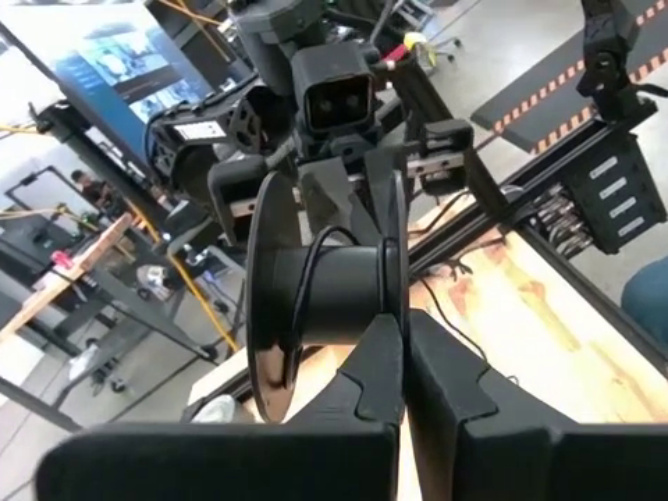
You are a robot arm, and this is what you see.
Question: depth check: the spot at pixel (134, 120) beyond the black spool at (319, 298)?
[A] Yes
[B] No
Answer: [A] Yes

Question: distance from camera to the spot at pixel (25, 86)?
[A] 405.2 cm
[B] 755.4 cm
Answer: [A] 405.2 cm

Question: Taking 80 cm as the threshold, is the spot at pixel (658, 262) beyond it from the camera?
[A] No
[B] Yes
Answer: [A] No

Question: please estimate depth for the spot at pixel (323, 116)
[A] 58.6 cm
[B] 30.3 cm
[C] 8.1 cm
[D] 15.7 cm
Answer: [B] 30.3 cm

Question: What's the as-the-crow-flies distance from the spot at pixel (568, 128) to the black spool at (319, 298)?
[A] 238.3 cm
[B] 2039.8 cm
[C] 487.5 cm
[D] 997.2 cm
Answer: [A] 238.3 cm

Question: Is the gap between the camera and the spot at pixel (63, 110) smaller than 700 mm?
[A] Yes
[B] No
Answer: [B] No

